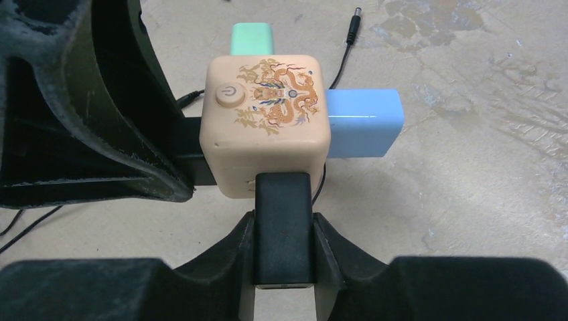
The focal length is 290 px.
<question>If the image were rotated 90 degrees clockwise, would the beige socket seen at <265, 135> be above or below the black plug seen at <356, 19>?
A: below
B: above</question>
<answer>B</answer>
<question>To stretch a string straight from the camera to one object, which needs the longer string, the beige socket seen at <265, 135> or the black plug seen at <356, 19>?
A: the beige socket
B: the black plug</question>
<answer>B</answer>
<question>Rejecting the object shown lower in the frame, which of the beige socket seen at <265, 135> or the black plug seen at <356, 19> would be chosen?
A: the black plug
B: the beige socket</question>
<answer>A</answer>
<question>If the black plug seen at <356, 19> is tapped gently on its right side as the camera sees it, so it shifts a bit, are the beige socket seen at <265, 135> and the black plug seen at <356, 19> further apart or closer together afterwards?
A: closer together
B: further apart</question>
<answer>A</answer>
